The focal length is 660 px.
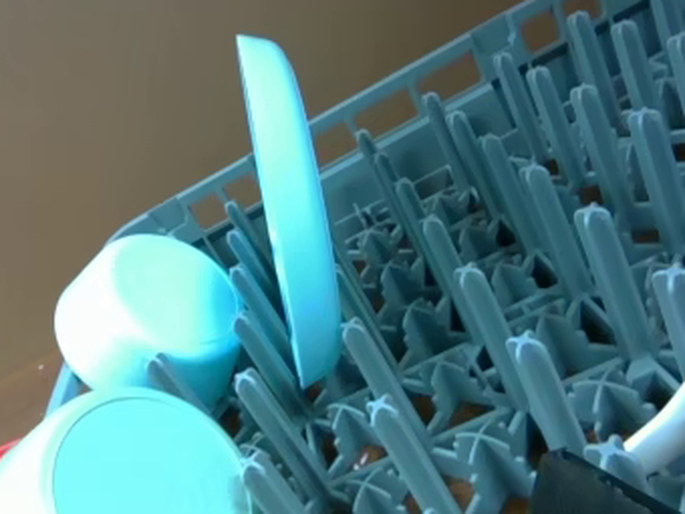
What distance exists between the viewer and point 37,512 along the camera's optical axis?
0.696ft

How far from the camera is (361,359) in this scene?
0.295 metres

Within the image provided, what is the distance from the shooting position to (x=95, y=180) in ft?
1.911

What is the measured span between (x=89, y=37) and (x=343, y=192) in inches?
10.13

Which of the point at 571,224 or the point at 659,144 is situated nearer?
the point at 659,144

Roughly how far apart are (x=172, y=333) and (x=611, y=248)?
0.715 ft

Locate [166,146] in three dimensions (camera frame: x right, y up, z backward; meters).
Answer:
(-0.163, 0.102, -0.584)

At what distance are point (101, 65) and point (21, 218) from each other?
0.167 metres

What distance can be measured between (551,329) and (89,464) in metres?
0.222

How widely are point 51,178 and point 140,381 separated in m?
0.313

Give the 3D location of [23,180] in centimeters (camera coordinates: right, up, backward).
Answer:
(-29.8, 7.2, -56.8)

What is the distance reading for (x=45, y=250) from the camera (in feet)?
1.964

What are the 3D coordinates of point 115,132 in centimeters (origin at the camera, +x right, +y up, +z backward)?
(-20.7, 11.4, -56.9)

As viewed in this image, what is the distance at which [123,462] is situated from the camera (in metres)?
0.243

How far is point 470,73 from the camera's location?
53.7 centimetres

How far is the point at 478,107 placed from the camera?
0.520m

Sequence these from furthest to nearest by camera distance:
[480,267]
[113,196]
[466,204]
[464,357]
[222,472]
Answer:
[113,196], [466,204], [480,267], [464,357], [222,472]

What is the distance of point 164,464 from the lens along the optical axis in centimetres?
25.4

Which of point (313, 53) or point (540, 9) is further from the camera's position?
point (313, 53)

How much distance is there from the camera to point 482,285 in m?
0.287

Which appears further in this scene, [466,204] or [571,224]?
[466,204]

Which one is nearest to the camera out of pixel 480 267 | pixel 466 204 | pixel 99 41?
pixel 480 267
